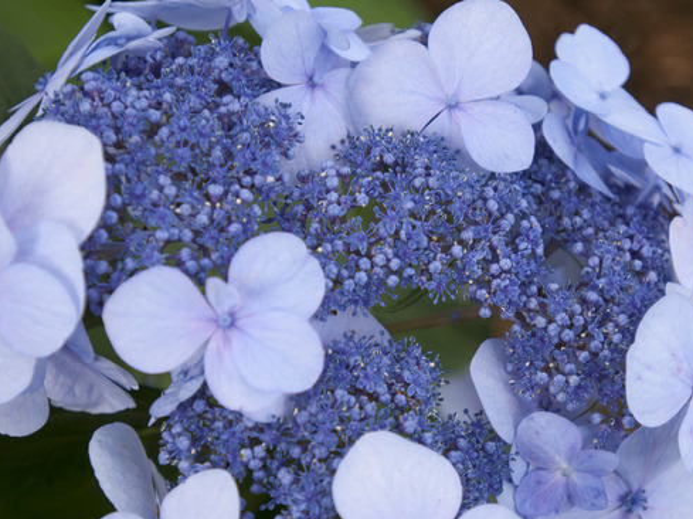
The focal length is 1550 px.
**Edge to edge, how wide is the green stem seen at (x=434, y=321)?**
The true width of the green stem seen at (x=434, y=321) is 0.2 cm.

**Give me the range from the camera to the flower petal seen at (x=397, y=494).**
Along the camera's viewing axis, the flower petal seen at (x=397, y=494) is 21.1 cm out.

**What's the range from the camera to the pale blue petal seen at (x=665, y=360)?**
The pale blue petal seen at (x=665, y=360) lies at roughly 22.6 cm from the camera.

